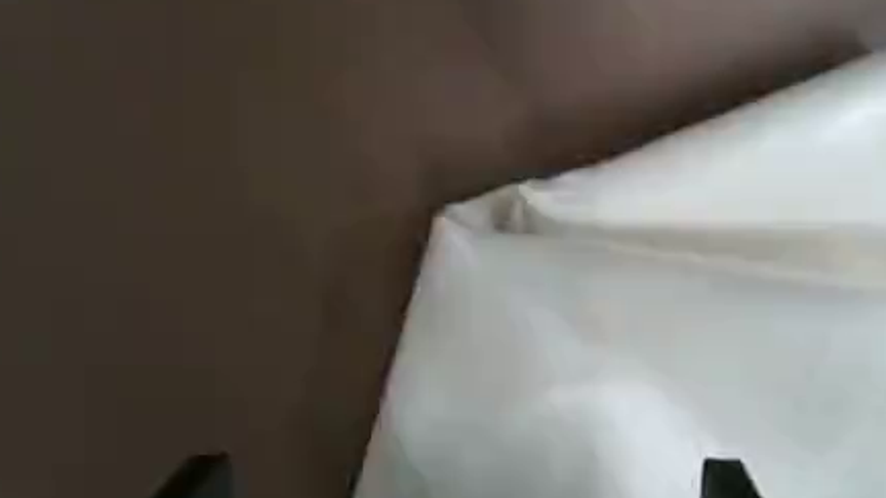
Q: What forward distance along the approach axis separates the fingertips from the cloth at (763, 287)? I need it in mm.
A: roughly 105 mm
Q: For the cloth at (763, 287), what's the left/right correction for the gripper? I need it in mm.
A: 87 mm right
